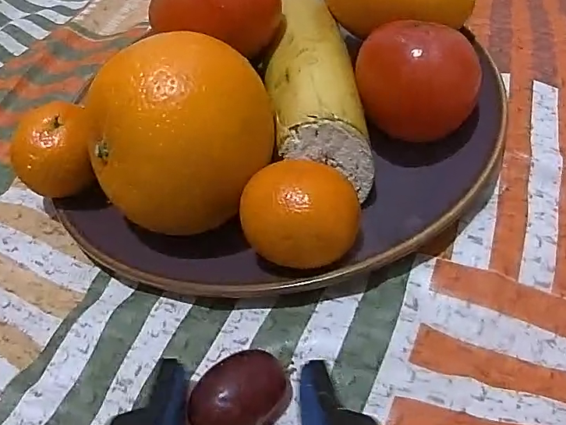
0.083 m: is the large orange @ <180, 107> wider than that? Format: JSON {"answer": false}
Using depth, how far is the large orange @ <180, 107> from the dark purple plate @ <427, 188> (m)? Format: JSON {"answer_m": 0.082}
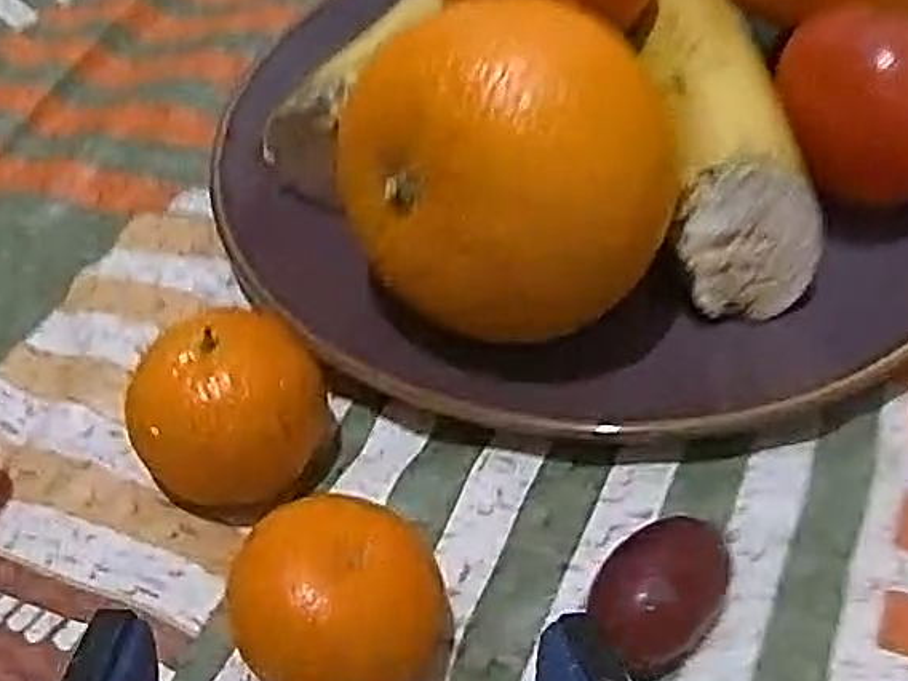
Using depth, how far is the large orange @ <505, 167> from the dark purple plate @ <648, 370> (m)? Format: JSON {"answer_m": 0.051}
